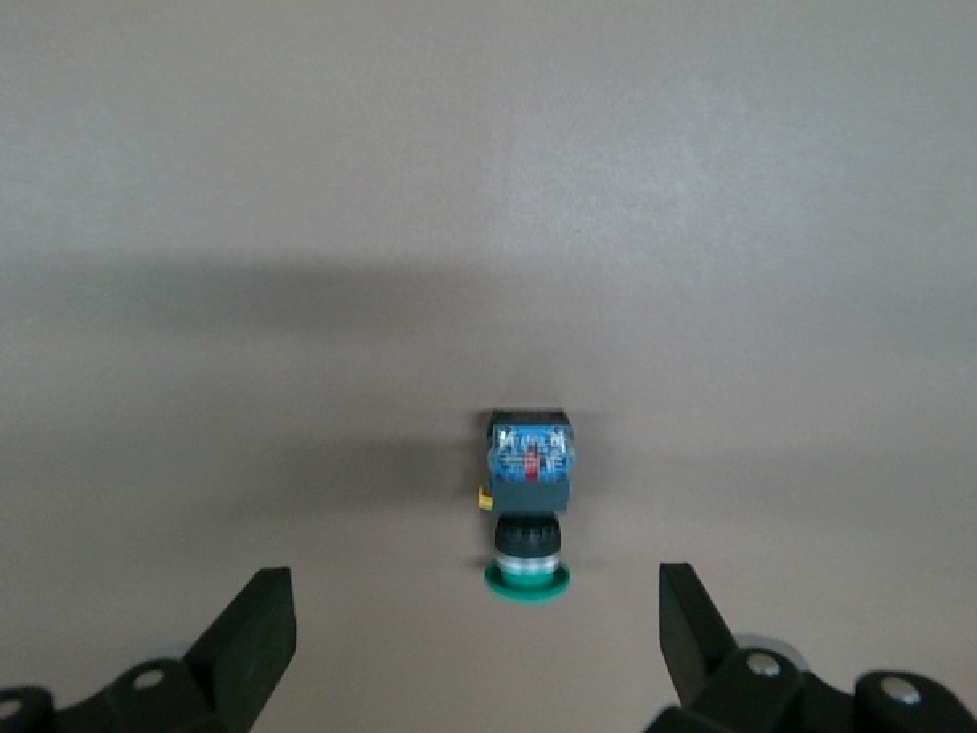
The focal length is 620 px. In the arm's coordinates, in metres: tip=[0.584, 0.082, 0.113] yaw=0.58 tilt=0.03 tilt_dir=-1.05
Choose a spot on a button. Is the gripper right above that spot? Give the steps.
Button: at (529, 508)
Going straight down, the gripper lands at: (489, 470)
Gap right in the picture ~ 0.016 m
Gap up in the picture ~ -0.016 m
Picture right, in the arm's axes = (cos(yaw), sin(yaw)) = (cos(0.58), sin(0.58)) = (0.836, 0.548)
Picture up, in the arm's axes = (-sin(yaw), cos(yaw)) = (-0.548, 0.836)
Move = gap right * picture right + gap up * picture up = 0.016 * (0.836, 0.548) + (-0.016) * (-0.548, 0.836) = (0.022, -0.005) m
New position = tip + move = (0.584, 0.082) + (0.022, -0.005) = (0.606, 0.077) m
Length of the move = sqrt(0.022**2 + (-0.005)**2) = 0.023 m
Lined up (within 0.02 m)? 0.023 >= 0.02, so no
